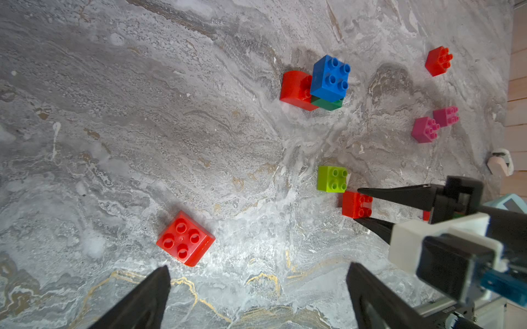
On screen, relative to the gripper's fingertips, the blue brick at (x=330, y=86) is higher.
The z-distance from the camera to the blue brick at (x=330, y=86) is 18.1 cm.
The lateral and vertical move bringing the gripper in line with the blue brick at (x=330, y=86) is 7.0 cm right and 7.3 cm up.
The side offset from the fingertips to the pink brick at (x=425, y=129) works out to 27.9 cm right.
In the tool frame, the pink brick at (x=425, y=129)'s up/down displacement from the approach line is 0.3 cm up.
